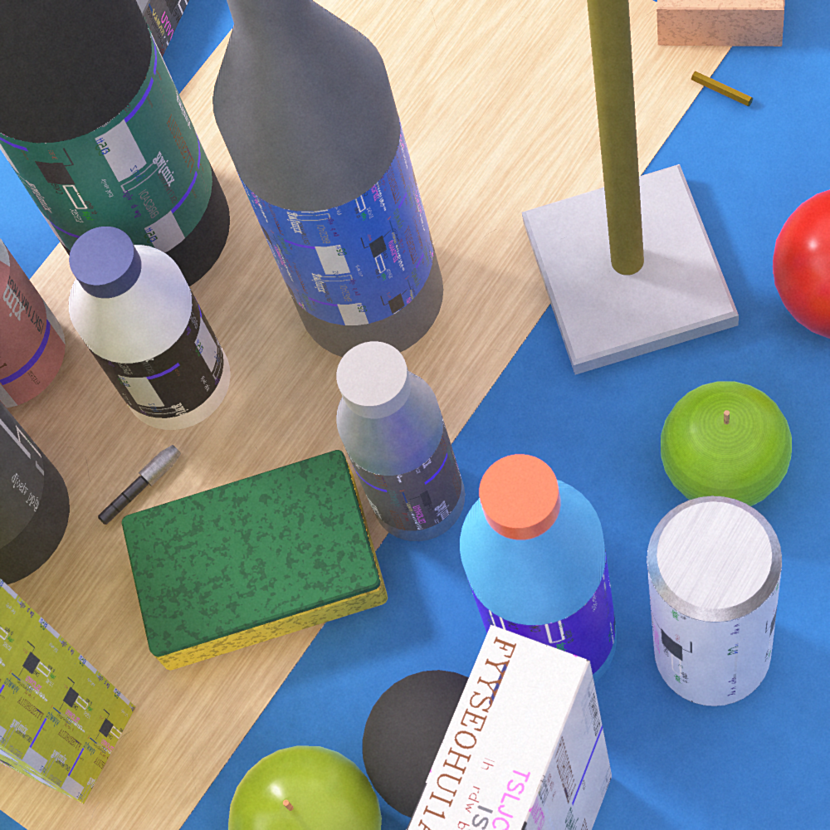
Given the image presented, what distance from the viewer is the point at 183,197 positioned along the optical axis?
913mm

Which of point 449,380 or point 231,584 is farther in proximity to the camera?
point 449,380

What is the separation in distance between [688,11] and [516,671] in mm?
431

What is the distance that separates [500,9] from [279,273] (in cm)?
19.6

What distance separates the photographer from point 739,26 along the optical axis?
96.6 cm

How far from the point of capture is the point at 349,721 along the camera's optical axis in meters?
0.86

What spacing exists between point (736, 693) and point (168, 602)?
26.6 cm

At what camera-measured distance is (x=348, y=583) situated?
858 mm

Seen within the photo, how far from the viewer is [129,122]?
0.84 meters

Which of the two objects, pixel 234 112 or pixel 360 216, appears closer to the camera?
pixel 234 112

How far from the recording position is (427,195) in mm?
972

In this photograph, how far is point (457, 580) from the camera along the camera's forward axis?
2.898 ft

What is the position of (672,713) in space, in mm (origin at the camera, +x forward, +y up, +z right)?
(842, -136, 118)

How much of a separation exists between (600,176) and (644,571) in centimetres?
21.8

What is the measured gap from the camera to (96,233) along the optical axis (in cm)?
83.4

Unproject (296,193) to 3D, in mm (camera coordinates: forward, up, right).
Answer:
(789, 95, -51)

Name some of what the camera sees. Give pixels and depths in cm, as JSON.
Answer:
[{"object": "sponge", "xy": [252, 560], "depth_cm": 87.0}]

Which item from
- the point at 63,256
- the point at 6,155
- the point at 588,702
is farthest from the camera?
the point at 63,256
